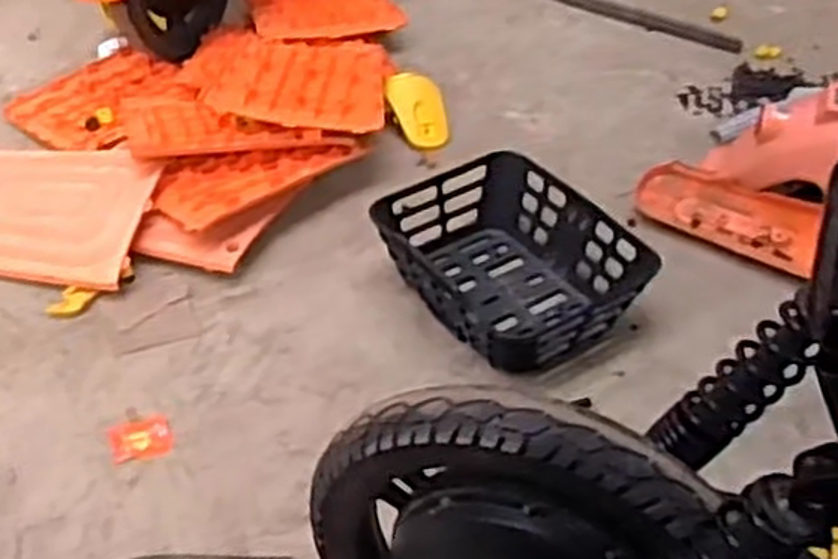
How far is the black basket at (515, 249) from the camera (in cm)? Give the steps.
Endpoints: (411, 185), (609, 337)
Actual size ≈ 33.7 cm
Apparent size = √((609 − 411)² + (337 − 185)²) = 250 px
Focal length ≈ 1010 px
Depth = focal length × actual size ÷ apparent size = 1010 × 33.7 ÷ 250 = 136.1 cm
